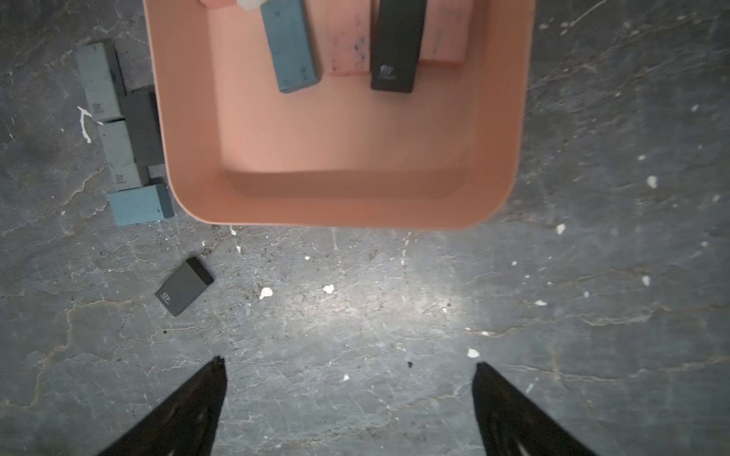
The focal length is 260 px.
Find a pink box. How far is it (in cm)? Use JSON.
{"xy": [347, 130], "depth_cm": 16.9}
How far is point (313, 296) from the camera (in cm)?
20.0
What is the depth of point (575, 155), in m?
0.153
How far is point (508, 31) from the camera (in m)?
0.125
